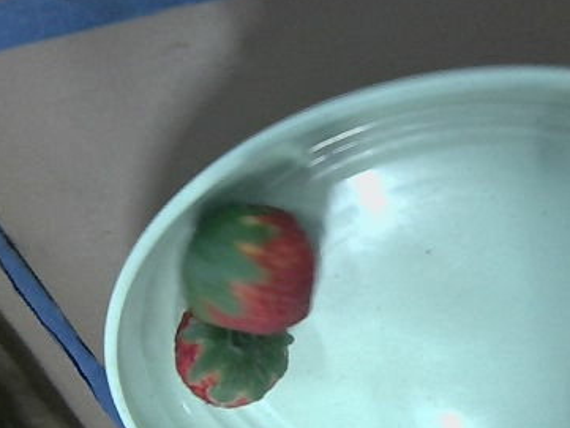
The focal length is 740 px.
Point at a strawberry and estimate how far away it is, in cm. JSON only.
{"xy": [250, 258], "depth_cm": 16.9}
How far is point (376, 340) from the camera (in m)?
0.210
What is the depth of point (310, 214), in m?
0.176
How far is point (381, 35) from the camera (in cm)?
15.3
